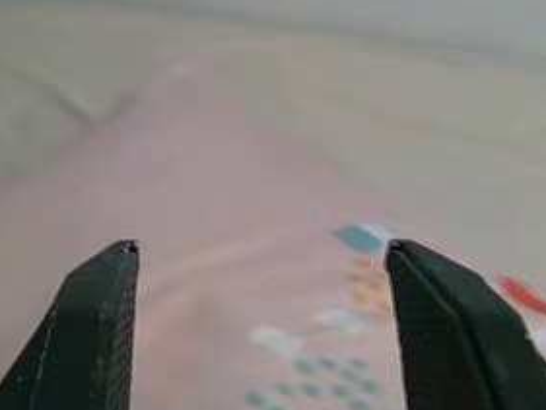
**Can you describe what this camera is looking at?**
Two dark gripper fingers reach in from the lower left and lower right. Beyond them is a blurry pale pink piece of material with colored printed shapes, lying on a light beige surface.

**Could you estimate how far point (463, 313) is from the camera? (in centimeters)**
Looks like 9.0 cm.

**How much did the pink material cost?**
Can't tell from the photo.

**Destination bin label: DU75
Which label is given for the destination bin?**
The destination bin's label is DU75.

**Let me know the depth of the point at (300, 350). (in centimeters)**
It's 36.2 cm away.

**Could you check if point (331, 273) is closer to the camera than 17 cm?**
No.

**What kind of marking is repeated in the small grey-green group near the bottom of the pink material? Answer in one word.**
Dots

